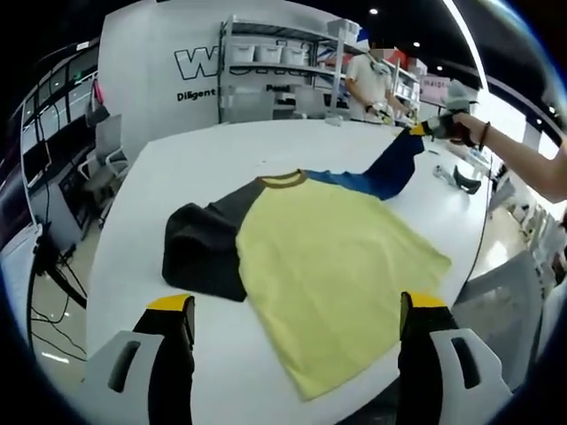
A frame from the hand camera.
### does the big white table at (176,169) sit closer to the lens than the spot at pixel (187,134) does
Yes

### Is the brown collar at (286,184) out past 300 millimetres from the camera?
Yes

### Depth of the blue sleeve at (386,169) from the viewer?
Roughly 451 millimetres

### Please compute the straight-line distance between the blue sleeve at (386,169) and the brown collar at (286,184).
Roughly 276 millimetres

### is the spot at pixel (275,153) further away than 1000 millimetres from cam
No

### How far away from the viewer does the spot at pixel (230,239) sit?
Roughly 300 millimetres

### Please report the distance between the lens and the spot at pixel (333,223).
Roughly 354 millimetres

